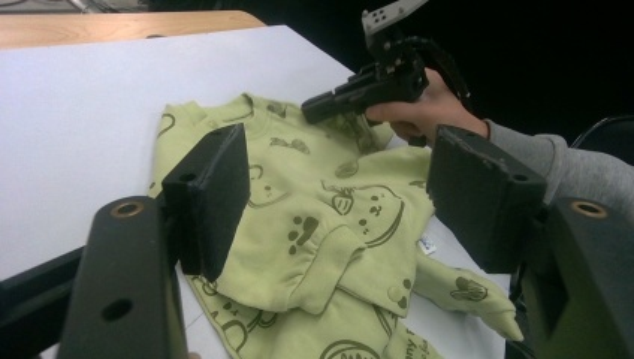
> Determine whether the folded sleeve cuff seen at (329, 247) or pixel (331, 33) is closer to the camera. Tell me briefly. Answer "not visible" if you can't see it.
Should be the folded sleeve cuff seen at (329, 247).
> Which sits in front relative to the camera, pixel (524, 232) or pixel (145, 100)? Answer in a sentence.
I'd say pixel (524, 232).
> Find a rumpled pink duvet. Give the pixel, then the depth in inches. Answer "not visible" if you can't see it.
not visible
